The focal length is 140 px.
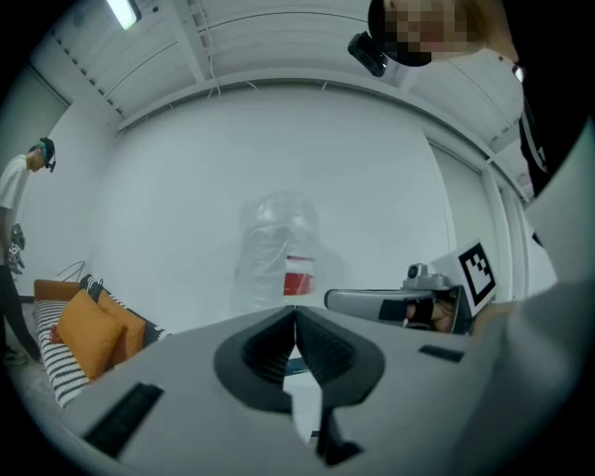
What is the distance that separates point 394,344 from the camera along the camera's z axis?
1.81 inches

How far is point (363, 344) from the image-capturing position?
51 mm

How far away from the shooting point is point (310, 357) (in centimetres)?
8.4

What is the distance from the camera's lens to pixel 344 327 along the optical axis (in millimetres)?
68

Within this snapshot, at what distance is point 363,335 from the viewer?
0.06 meters

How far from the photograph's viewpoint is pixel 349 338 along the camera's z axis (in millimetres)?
57
